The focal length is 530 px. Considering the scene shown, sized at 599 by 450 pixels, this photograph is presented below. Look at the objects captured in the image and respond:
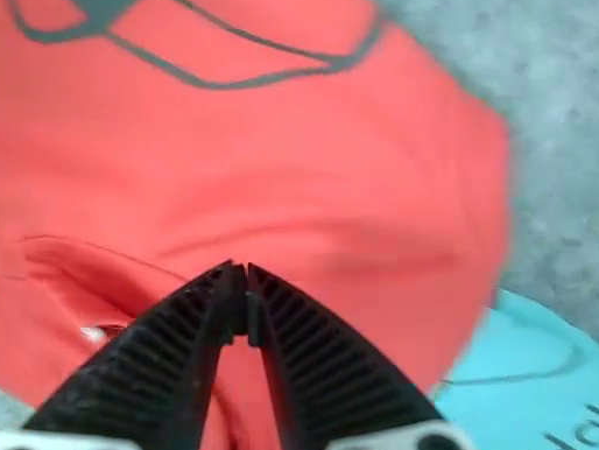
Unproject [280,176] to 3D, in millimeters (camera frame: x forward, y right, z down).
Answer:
(173, -6, -16)

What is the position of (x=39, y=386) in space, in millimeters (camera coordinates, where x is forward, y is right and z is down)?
(209, -103, 64)

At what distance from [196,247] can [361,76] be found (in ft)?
0.260

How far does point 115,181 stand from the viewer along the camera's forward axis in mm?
177

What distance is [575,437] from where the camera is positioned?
8.25 inches

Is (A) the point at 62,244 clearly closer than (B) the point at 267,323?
No

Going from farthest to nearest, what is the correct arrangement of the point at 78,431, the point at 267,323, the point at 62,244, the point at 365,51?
1. the point at 62,244
2. the point at 365,51
3. the point at 267,323
4. the point at 78,431

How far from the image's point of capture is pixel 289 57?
163 millimetres

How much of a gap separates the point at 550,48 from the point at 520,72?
0.037 ft

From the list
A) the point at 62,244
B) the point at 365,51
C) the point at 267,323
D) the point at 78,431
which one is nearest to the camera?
the point at 78,431

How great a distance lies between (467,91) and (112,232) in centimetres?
12.8

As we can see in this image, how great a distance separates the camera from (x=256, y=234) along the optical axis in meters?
0.179

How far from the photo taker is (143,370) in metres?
0.091

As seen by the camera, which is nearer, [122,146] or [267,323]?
[267,323]

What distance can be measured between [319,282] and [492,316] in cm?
6.3

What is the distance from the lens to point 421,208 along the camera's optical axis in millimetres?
174

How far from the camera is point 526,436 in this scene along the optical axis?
21.1cm

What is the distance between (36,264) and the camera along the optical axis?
0.187 m

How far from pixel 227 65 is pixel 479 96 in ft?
0.269

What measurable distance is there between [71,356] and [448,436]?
0.159m

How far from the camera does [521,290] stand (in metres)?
0.207

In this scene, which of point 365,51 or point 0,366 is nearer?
point 365,51

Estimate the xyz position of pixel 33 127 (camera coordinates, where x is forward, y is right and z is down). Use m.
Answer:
(0.171, -0.088, -0.032)
